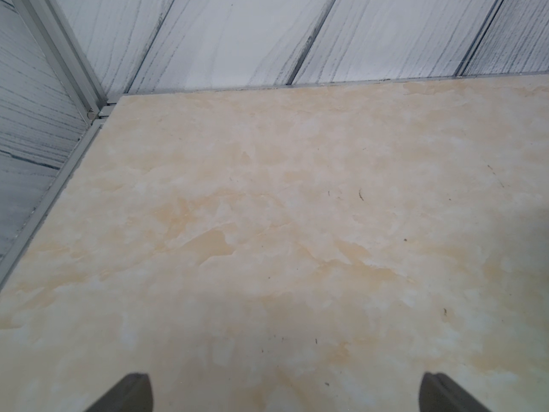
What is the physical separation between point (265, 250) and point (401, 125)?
0.201 metres

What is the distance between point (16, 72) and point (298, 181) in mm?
317

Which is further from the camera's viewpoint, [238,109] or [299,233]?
[238,109]

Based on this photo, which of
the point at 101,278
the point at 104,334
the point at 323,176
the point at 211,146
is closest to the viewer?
the point at 104,334

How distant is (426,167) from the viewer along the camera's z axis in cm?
26.4

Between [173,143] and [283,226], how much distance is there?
157mm

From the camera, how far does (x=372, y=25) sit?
0.348 m

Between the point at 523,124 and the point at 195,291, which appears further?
the point at 523,124

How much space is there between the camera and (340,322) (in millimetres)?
179

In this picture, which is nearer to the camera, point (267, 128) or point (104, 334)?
point (104, 334)

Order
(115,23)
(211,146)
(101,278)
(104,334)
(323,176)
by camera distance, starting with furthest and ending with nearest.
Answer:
(115,23)
(211,146)
(323,176)
(101,278)
(104,334)

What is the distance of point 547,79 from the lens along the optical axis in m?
0.351

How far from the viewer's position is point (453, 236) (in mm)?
216

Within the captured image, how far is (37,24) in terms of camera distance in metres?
0.317

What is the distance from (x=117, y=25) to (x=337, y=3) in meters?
0.255

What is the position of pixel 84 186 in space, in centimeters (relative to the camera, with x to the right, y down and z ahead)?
(-17.9, -1.6, 27.1)

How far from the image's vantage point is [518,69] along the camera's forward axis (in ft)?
1.237

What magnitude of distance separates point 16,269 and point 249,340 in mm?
191

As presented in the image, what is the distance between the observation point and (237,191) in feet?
0.835

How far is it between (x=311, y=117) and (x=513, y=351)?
0.251 m

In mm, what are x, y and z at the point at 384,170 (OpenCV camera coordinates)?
(101, -30, 263)

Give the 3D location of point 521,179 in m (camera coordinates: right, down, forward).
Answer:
(0.214, -0.021, 0.249)

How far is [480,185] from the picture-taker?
0.247 metres
